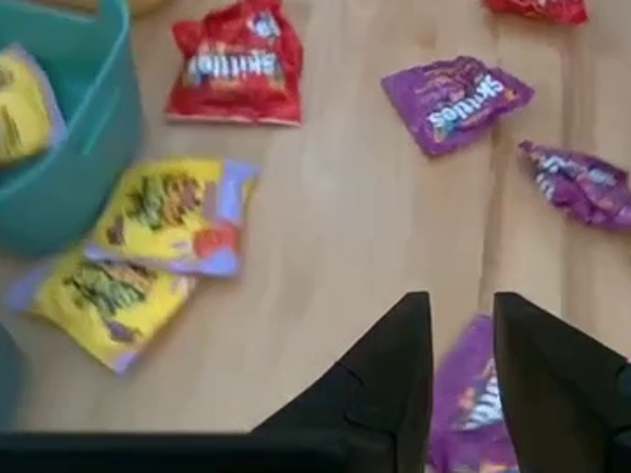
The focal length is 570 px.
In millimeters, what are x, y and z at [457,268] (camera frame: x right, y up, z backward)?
(83, -19, -324)

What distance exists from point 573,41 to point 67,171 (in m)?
0.35

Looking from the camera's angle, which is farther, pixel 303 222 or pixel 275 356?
pixel 303 222

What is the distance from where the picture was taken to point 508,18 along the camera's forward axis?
16.44 inches

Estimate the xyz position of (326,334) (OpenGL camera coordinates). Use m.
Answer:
(0.007, -0.052, -0.309)

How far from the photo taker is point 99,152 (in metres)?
0.31

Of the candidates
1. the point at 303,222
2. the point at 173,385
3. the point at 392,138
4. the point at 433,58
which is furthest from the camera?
the point at 433,58

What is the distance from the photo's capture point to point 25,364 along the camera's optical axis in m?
0.30

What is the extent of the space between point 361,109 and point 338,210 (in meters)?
0.08

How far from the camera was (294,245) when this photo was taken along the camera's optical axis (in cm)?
33.3

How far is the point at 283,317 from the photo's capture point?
314 millimetres

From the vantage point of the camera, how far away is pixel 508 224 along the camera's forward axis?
33.6 cm

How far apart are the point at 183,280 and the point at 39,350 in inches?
2.97

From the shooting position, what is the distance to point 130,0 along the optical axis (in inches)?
15.54

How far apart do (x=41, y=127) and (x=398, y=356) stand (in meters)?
0.33

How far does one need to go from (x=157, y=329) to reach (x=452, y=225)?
17.3 centimetres

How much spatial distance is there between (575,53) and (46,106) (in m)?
0.36

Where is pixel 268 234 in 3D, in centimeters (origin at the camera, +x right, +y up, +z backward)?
(-2.6, 0.1, -33.7)

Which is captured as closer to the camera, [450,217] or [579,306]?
[579,306]

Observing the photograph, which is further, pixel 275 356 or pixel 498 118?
pixel 498 118

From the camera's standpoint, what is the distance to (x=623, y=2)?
0.43 metres

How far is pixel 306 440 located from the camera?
35 mm

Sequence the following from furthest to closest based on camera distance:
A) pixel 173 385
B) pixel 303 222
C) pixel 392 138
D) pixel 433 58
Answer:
pixel 433 58
pixel 392 138
pixel 303 222
pixel 173 385
